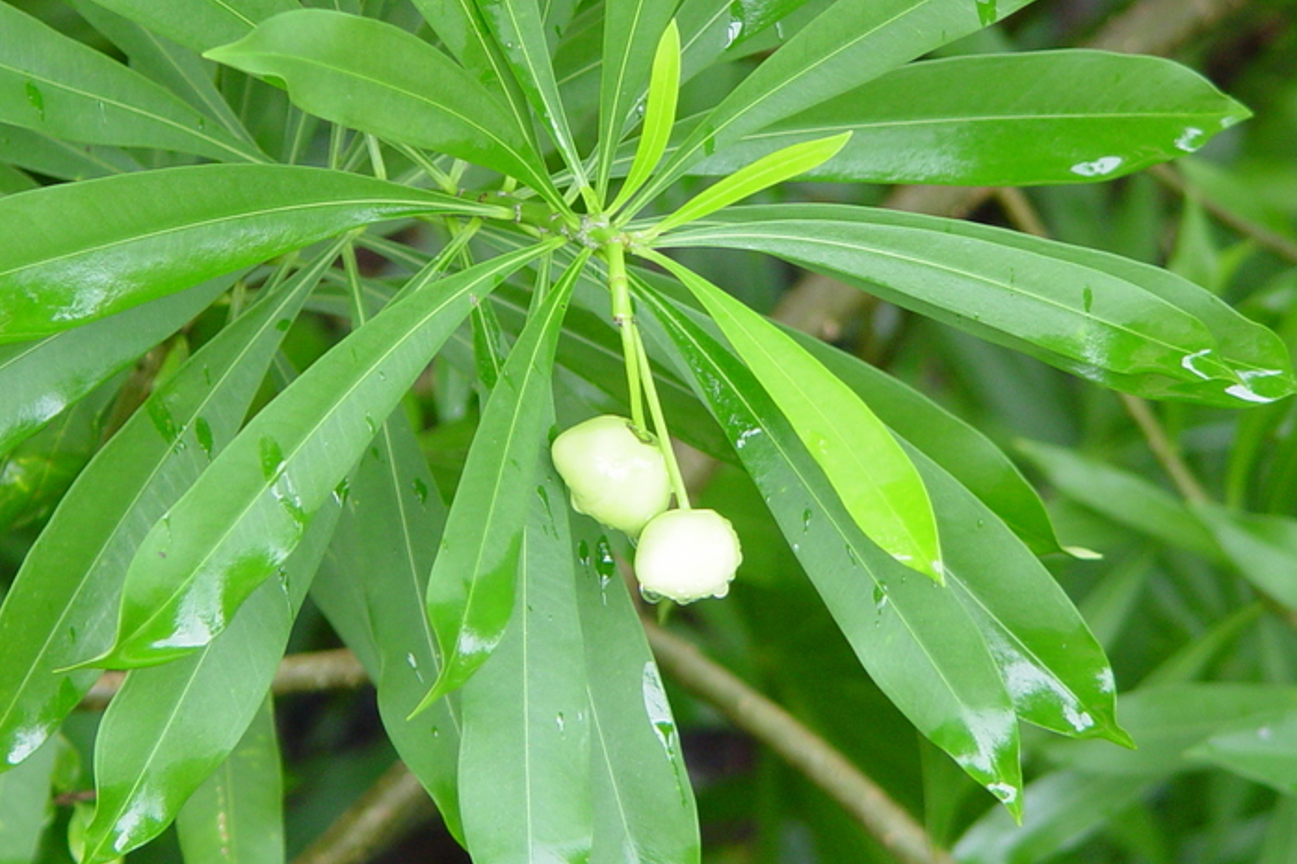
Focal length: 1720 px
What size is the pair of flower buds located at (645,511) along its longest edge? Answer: 4.0 centimeters
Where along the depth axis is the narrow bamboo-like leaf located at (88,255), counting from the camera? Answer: 28.1 centimeters
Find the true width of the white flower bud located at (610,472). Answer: 1.8 centimeters
